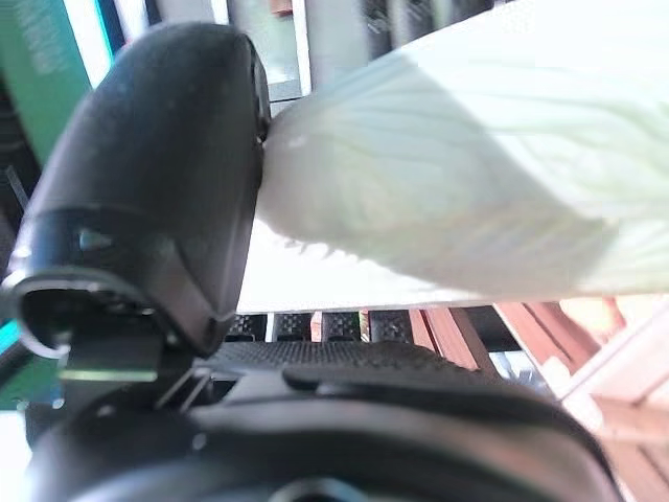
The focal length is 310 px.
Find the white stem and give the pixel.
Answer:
(470, 177)

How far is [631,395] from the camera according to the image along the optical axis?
278mm

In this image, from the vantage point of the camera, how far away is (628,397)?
27.7 cm

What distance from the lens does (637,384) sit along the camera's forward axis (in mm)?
277
